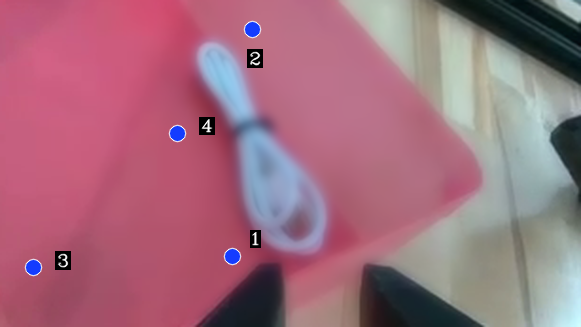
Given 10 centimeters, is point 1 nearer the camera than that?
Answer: No.
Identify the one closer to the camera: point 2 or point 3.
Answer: point 3
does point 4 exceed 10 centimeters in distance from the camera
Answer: Yes.
